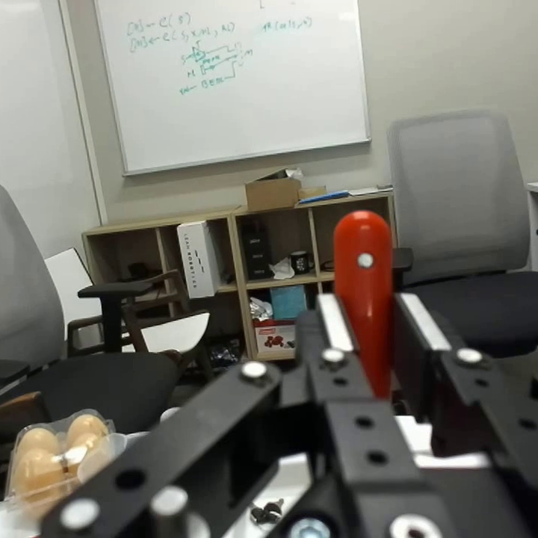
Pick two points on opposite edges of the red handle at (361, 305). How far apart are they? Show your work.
True size: about 1.4 cm
Edge pixels: (344, 306), (392, 305)
Size in pixels = sqrt((392 - 344)^2 + (306 - 305)^2) = 48 px
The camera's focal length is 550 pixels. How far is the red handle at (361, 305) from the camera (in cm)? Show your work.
Depth = focal length * true size / size in pixels = 550 * 1.4 / 48 = 16.0 cm
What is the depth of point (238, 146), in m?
2.994
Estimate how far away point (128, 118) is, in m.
3.034
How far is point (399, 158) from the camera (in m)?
2.115
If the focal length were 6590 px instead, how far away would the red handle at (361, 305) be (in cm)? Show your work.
Depth = focal length * true size / size in pixels = 6590 * 1.4 / 48 = 192.2 cm
